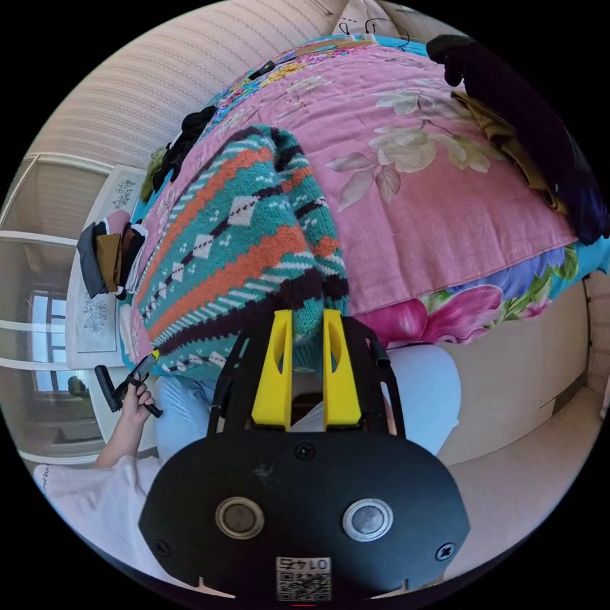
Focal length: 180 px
[request] Does the camera see point 197,432 at a greater distance than point 436,256? Yes or no?
[reply] Yes
[request] depth of point 173,446
[inches] Leave out the unit.
[reply] 12.4
[request] Depth order question: does point 189,388 come after point 393,344 going away from the camera? Yes or no?
[reply] Yes
[request] How far back from the lens is point 384,243 in inches? Leave out the unit.
[reply] 6.1
[request] Let me know the depth of point 376,322. [inches] Leave out the unit.
[reply] 7.0
